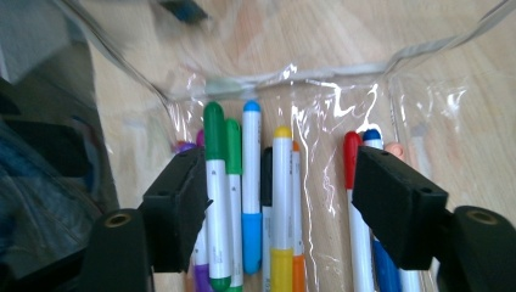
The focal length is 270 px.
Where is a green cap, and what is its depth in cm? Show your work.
Position in the image: (234, 130)
Opposite edges: (233, 119), (234, 173)
Apparent size = √((234 - 233)² + (173 - 119)²) = 54 px
Real size ≈ 4.2 cm
Distance from the camera = focal length · real size / apparent size = 270 · 4.2 / 54 = 21.0 cm
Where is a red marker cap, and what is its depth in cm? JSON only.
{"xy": [352, 138], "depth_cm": 21.3}
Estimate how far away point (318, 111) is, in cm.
22.9
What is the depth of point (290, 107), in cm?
22.9
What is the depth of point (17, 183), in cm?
25.3
